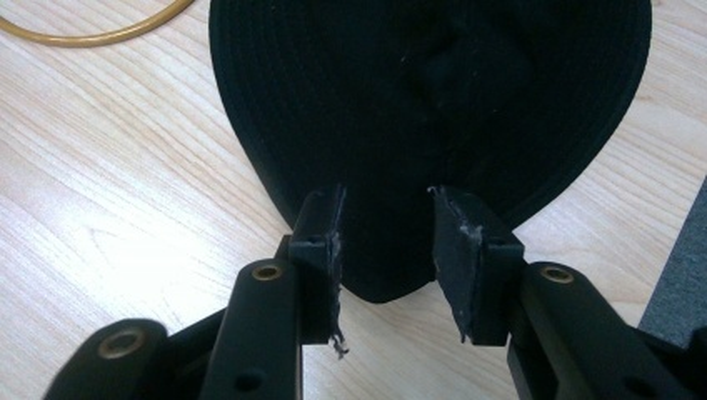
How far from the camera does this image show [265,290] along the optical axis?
0.222 ft

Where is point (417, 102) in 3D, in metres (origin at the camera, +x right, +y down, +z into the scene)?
(0.031, -0.047, 0.171)

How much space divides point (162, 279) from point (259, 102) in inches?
3.89

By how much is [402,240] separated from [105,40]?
0.637ft

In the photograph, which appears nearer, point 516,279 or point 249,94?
point 516,279

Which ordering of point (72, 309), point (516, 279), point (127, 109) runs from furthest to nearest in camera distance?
point (127, 109)
point (72, 309)
point (516, 279)

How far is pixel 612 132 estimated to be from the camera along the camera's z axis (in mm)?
189

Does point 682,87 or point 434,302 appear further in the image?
point 682,87

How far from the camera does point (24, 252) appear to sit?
0.17m

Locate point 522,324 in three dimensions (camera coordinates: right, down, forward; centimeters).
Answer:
(3.4, 2.5, 7.3)

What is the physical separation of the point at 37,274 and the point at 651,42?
34.7 centimetres

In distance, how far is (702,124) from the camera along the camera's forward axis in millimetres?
196

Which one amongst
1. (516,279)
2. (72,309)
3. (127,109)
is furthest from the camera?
(127,109)

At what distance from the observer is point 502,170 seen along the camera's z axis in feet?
0.57

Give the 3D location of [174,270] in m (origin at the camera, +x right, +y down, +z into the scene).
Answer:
(-0.086, 0.034, 0.174)

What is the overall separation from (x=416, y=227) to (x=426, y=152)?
36mm

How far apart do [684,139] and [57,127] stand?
335 millimetres

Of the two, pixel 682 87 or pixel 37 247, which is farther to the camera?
pixel 682 87

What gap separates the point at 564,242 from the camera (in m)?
0.18

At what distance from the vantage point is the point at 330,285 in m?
0.08

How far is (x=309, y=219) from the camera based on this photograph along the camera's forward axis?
0.282 feet

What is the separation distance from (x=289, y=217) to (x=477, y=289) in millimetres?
112

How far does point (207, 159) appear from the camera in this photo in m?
0.19
